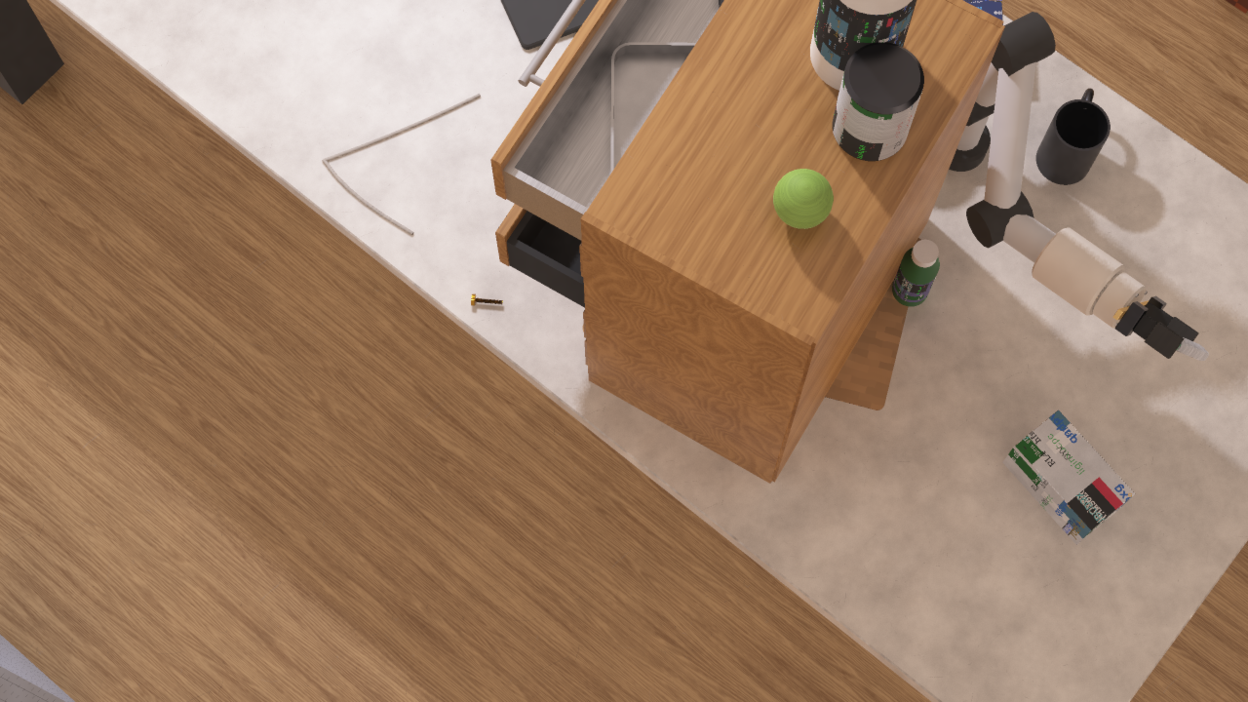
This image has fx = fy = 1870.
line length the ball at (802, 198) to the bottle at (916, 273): 0.49 m
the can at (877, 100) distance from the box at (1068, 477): 0.63 m
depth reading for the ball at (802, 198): 1.74 m
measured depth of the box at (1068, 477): 2.15 m
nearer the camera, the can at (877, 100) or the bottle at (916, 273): The can
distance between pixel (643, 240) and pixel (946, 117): 0.32 m
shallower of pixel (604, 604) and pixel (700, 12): Pixel (700, 12)
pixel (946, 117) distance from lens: 1.83 m
